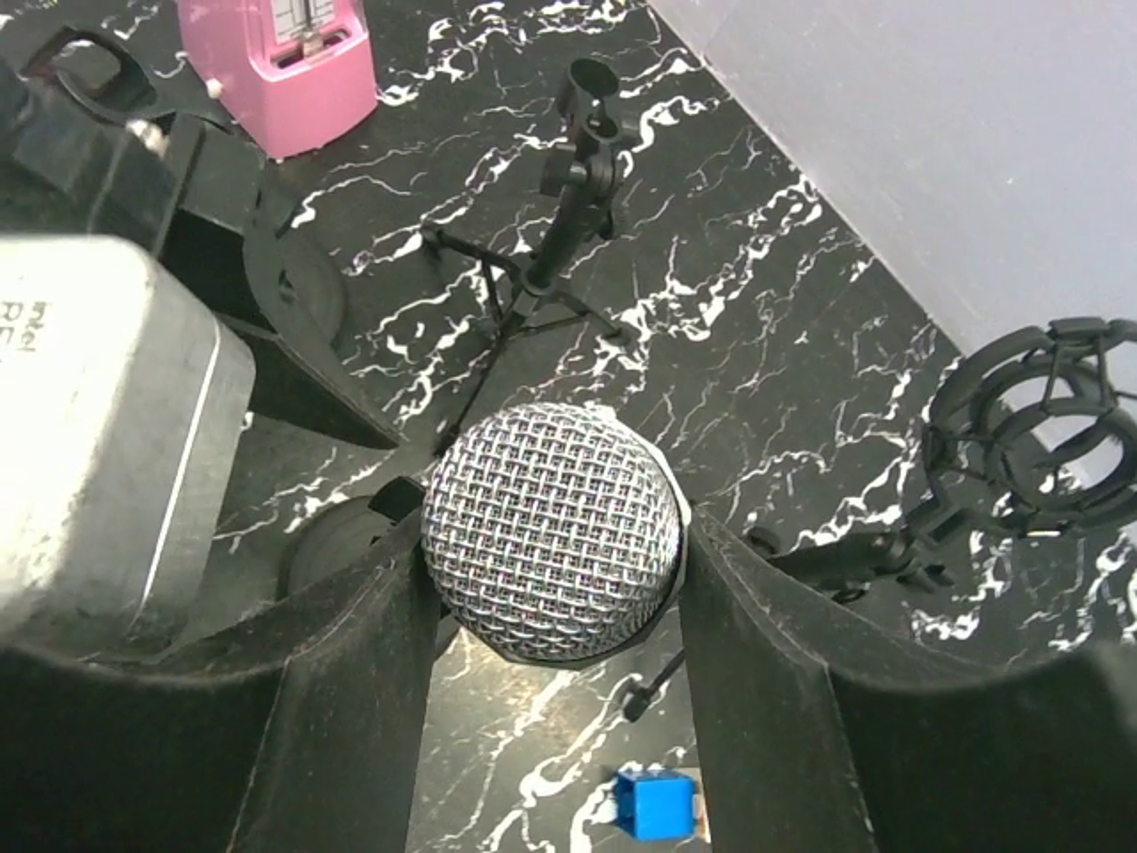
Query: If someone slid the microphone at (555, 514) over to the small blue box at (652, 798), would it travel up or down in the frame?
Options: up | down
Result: down
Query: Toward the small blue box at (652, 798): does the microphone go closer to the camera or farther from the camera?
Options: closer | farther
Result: farther
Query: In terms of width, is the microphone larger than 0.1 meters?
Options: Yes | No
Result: No
